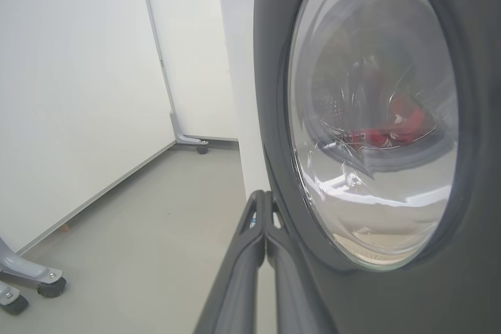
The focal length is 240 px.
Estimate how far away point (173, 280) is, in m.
0.588
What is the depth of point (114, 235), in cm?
74.6
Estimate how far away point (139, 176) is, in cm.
105.4
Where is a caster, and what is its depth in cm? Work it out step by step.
Pixel: (49, 289)
Endpoints: (38, 293), (64, 285)
Apparent span = √((64 - 38)² + (293 - 285)²) = 27 px
Real span ≈ 6.2 cm
Depth = focal length × real span / apparent span = 240 × 6.2 / 27 = 55.1 cm
